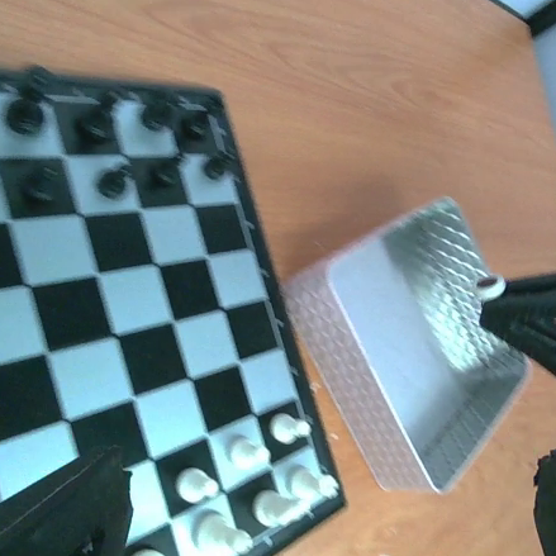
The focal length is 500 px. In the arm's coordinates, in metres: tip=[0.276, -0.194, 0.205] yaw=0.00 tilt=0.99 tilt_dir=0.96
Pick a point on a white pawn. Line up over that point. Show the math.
White pawn: pixel (286, 429)
Where the gripper would land: (79, 470)
Offset right in the image ≈ 0.109 m
Offset up in the image ≈ 0.023 m
Image right, in the arm's axes = (cos(yaw), sin(yaw)) = (cos(0.00), sin(0.00)) = (1.000, 0.000)
Image up, in the arm's axes = (-sin(yaw), cos(yaw)) = (0.000, 1.000)
Move = offset right * image right + offset up * image up = 0.109 * (1.000, 0.000) + 0.023 * (0.000, 1.000) = (0.109, 0.023) m
Goal = tip + move = (0.276, -0.194) + (0.109, 0.023) = (0.385, -0.171) m
Distance to move = sqrt(0.109^2 + 0.023^2) = 0.111 m
Lined up already (within 0.02 m)? 0.111 >= 0.02, so no
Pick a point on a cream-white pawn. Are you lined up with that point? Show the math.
Cream-white pawn: pixel (196, 486)
Where the gripper would land: (79, 470)
Offset right in the image ≈ 0.056 m
Offset up in the image ≈ -0.007 m
Image right, in the arm's axes = (cos(yaw), sin(yaw)) = (cos(0.00), sin(0.00)) = (1.000, 0.000)
Image up, in the arm's axes = (-sin(yaw), cos(yaw)) = (0.000, 1.000)
Move = offset right * image right + offset up * image up = 0.056 * (1.000, 0.000) + (-0.007) * (0.000, 1.000) = (0.056, -0.007) m
Goal = tip + move = (0.276, -0.194) + (0.056, -0.007) = (0.332, -0.201) m
Distance to move = sqrt(0.056^2 + (-0.007)^2) = 0.056 m
Lined up (within 0.02 m)? 0.056 >= 0.02, so no
